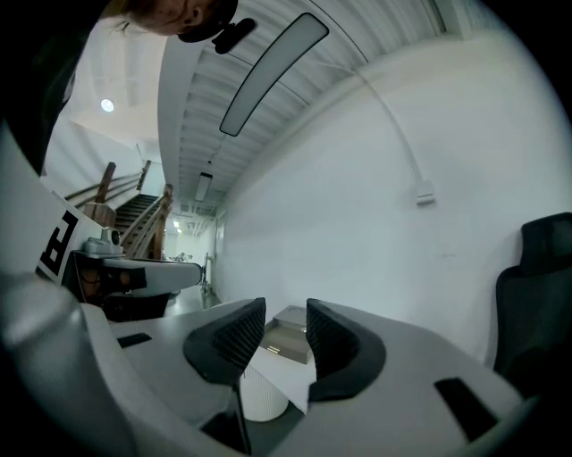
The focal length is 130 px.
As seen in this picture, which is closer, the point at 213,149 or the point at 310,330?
the point at 310,330

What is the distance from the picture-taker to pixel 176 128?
4.140 feet

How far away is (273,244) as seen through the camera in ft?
4.198

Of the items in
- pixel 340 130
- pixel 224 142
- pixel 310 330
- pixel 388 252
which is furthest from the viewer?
pixel 224 142

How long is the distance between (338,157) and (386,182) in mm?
394

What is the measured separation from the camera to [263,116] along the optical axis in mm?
1371

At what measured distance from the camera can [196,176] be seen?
7.626 feet

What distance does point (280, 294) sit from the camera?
42.88 inches

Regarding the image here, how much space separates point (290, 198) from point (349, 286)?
0.849 meters

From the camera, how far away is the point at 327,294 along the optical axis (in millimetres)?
757

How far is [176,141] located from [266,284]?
2366 millimetres

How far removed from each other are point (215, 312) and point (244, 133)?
213.6 centimetres

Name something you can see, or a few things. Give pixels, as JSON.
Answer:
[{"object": "box", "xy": [283, 337]}]

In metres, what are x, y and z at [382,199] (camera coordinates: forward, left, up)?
(0.587, -0.503, 0.159)

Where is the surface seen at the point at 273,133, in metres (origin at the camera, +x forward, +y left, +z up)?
(1.642, 0.137, 1.369)

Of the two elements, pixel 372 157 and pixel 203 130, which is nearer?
pixel 372 157

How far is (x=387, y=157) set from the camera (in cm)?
56.3

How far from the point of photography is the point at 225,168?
224.3 cm
